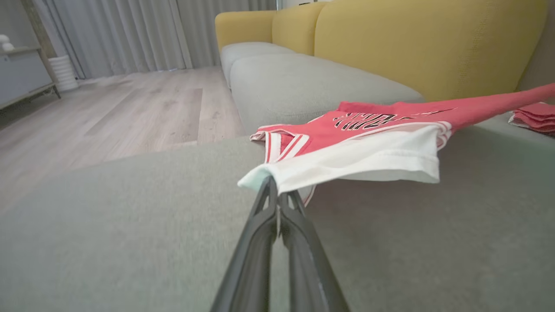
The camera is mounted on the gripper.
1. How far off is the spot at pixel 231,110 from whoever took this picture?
1.58 metres
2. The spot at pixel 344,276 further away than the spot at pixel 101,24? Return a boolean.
false
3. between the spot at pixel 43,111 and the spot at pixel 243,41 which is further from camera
the spot at pixel 243,41
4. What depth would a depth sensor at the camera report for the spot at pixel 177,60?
3.08 metres
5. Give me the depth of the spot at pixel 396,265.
0.16 metres
